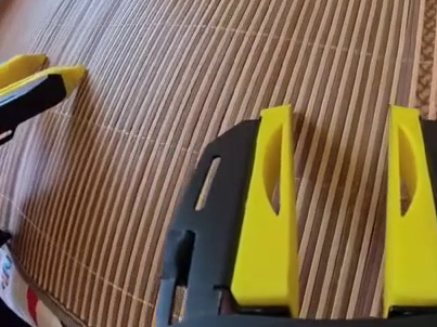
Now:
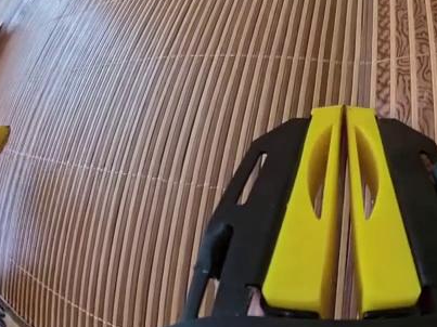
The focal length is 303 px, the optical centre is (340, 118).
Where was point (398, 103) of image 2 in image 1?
out of view
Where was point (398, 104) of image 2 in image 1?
out of view
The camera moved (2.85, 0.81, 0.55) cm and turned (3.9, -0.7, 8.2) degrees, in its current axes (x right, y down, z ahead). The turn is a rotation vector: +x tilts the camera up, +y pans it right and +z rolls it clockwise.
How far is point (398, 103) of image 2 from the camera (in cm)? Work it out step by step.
In image 1: out of view, so can't triangulate
Depth by eye ≈ 18.2 cm
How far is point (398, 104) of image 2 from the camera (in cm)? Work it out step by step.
In image 1: out of view, so can't triangulate
Depth by eye ≈ 18.2 cm
